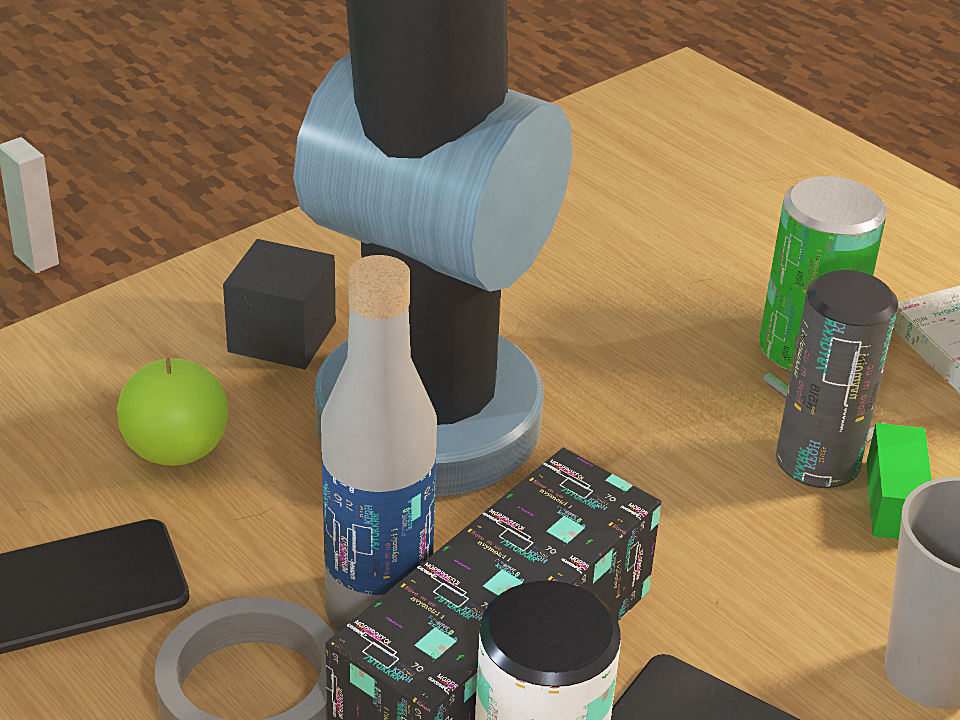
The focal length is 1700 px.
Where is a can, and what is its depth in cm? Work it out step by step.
Position in the image: (835, 377)
Edge pixels: (809, 485), (858, 271)
Apparent size = √((858 - 809)² + (485 - 271)²) = 220 px
True size ≈ 13.8 cm
Distance = focal length · true size / apparent size = 1700 · 13.8 / 220 = 106.6 cm
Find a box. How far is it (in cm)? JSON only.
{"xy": [454, 586], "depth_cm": 87.9}
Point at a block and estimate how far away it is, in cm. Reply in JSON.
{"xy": [894, 473], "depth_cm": 102.3}
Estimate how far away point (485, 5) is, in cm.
86.8
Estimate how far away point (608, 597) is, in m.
0.936
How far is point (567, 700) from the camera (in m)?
0.778
